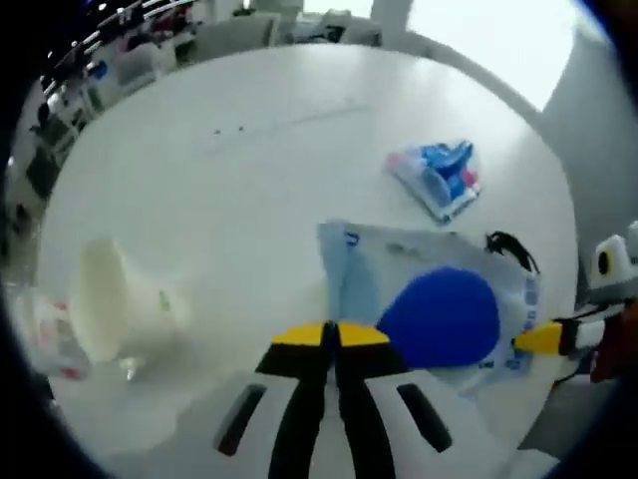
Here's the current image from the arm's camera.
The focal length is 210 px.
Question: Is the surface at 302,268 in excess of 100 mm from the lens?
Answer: yes

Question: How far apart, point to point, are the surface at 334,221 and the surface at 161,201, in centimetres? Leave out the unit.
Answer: 19.5

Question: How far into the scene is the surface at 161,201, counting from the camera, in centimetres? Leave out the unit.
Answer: 18.3

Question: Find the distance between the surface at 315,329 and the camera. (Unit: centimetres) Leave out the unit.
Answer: 10.5

